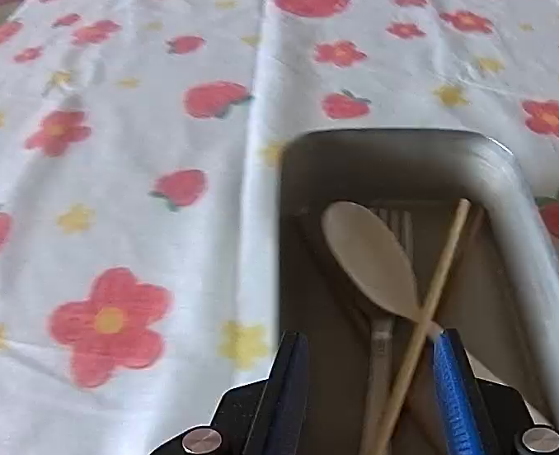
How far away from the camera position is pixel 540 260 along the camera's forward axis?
20.9 centimetres

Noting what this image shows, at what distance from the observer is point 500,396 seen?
8.7 centimetres

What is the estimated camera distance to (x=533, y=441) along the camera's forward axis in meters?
0.070

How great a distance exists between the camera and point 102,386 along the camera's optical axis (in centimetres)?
22.9

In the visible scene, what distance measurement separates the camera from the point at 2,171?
0.340 meters

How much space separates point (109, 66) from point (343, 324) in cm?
32.4

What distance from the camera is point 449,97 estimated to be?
370mm

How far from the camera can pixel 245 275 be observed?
26.8 centimetres

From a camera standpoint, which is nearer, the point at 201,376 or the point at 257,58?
the point at 201,376

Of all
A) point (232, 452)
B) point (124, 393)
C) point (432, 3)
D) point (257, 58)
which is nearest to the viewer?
point (232, 452)

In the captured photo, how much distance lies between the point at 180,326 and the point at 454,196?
169mm

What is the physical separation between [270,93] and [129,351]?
224 millimetres

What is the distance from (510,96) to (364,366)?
0.880 feet

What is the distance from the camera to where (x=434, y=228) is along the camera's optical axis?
10.94 inches

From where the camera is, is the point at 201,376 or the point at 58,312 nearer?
the point at 201,376

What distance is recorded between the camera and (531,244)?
0.217 meters

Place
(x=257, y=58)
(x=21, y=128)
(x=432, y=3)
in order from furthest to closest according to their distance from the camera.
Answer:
(x=432, y=3)
(x=257, y=58)
(x=21, y=128)

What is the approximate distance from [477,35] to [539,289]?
324mm

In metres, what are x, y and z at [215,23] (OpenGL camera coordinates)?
(-0.068, 0.198, -0.469)

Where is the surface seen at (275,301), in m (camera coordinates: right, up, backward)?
(-0.002, -0.028, -0.193)

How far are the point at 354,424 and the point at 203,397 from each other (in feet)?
0.229

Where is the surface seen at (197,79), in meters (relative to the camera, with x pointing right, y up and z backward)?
(-0.070, 0.119, -0.400)
